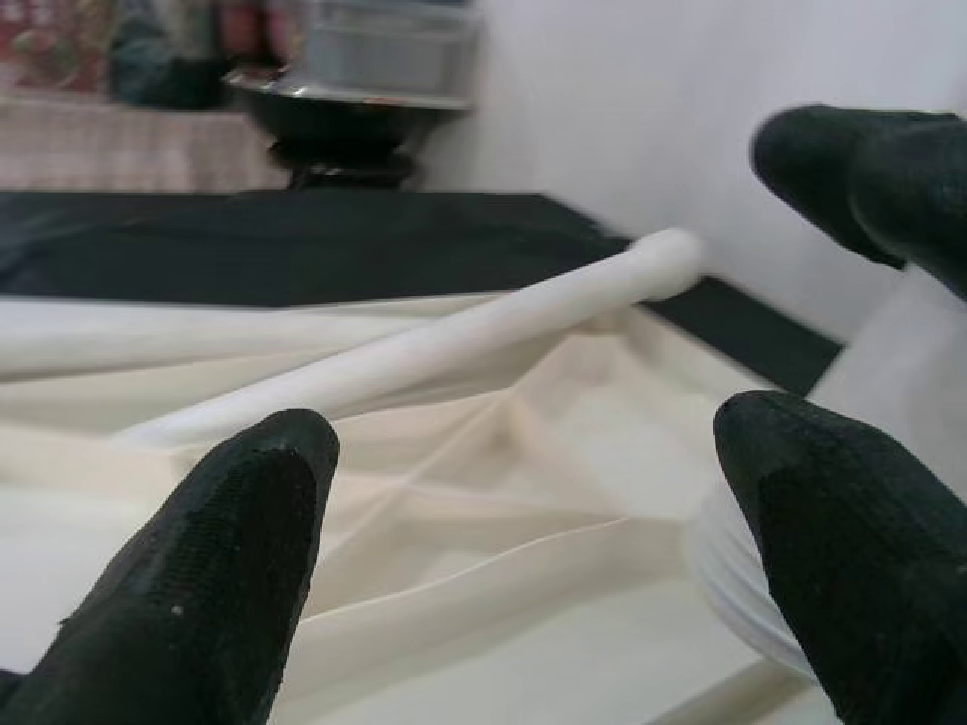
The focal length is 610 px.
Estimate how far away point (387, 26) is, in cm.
92.6
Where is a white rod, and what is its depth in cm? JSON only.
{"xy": [659, 265], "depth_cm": 43.3}
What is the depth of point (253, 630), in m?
0.068
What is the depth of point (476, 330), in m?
0.389
